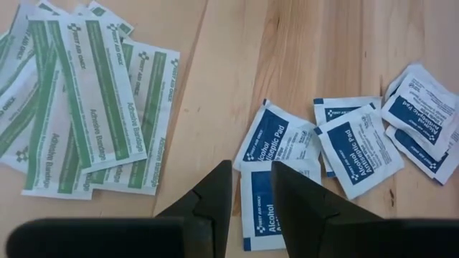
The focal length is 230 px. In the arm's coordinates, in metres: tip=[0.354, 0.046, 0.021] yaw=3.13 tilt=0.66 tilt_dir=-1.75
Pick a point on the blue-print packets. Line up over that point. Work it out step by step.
Blue-print packets: at (316, 155)
Going straight down, the gripper lands at: (240, 175)
Gap right in the image ≈ 0.049 m
Gap up in the image ≈ 0.014 m
Image right, in the arm's axes = (cos(yaw), sin(yaw)) = (cos(3.13), sin(3.13)) = (-1.000, 0.012)
Image up, in the arm's axes = (-sin(yaw), cos(yaw)) = (-0.012, -1.000)
Move = gap right × image right + gap up × image up = 0.049 × (-1.000, 0.012) + 0.014 × (-0.012, -1.000) = (-0.049, -0.013) m
Goal = tip + move = (0.354, 0.046) + (-0.049, -0.013) = (0.305, 0.033) m
Distance to move = √((-0.049)² + (-0.013)²) = 0.051 m
Lined up before moving (within 0.02 m)? 0.051 ≥ 0.02, so no
